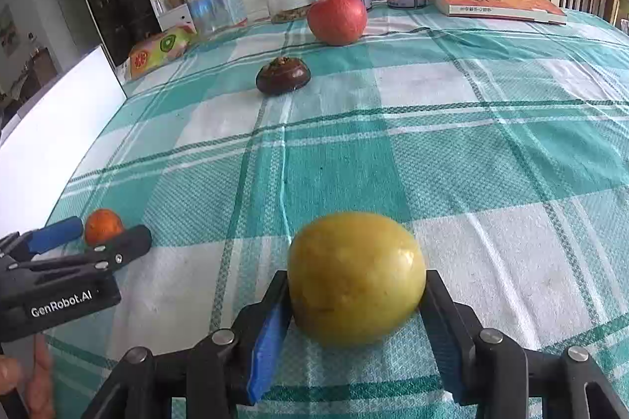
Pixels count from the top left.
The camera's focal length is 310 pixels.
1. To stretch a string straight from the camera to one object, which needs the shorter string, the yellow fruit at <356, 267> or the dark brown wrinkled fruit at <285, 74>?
The yellow fruit.
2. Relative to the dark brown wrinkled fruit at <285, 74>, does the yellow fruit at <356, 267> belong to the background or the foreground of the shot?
The foreground.
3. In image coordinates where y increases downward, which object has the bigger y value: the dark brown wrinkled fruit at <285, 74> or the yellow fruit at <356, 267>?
The yellow fruit.
